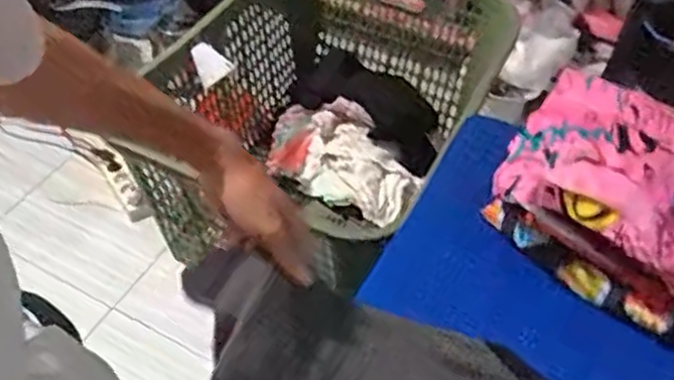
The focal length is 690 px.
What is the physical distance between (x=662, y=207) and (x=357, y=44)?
753mm

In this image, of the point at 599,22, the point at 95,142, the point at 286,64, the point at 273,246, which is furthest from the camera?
the point at 599,22

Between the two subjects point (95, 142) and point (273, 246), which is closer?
point (95, 142)

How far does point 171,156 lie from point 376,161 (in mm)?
603

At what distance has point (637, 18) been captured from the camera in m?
2.284

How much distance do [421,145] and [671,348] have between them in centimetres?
71.1

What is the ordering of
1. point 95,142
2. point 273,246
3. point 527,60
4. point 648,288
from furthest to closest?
1. point 527,60
2. point 648,288
3. point 273,246
4. point 95,142

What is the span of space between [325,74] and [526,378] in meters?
0.835

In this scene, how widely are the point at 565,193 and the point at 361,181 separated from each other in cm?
51.6

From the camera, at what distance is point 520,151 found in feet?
2.209

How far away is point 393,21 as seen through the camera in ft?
3.905

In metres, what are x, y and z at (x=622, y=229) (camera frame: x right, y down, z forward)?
(0.253, 0.035, 0.610)

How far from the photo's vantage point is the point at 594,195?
24.71 inches

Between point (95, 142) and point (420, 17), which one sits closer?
point (95, 142)

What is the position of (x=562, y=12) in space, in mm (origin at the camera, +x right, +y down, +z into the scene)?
(629, -494, 1887)

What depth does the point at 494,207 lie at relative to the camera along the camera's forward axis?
0.719m

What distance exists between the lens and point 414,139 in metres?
1.294

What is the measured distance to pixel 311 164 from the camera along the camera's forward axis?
3.855 feet

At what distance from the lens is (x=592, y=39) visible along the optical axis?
6.761 feet

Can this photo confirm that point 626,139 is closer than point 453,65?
Yes

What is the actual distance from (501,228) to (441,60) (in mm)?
531

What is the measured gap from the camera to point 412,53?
1.203 metres

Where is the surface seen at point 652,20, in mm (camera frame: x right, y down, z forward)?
(1058, -568, 2272)
